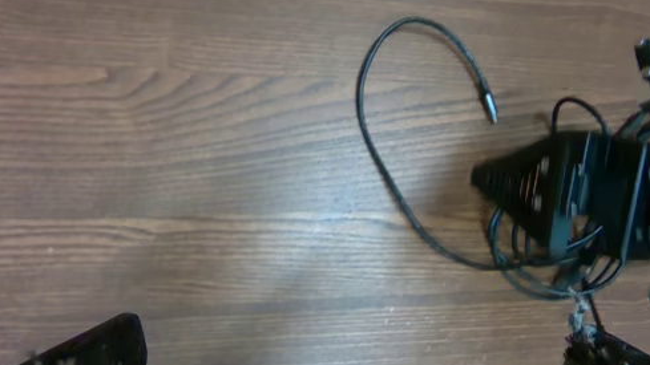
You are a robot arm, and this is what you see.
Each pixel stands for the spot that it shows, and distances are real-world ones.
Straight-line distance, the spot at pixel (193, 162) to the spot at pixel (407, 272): 205 mm.
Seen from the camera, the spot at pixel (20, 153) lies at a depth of 350 mm.
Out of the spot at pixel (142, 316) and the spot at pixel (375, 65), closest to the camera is the spot at pixel (142, 316).
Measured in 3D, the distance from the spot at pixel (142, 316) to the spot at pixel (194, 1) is 265 mm.
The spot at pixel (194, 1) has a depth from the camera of 384 mm.
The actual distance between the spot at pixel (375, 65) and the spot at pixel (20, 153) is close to 296 mm.
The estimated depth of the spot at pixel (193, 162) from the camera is 365 mm.
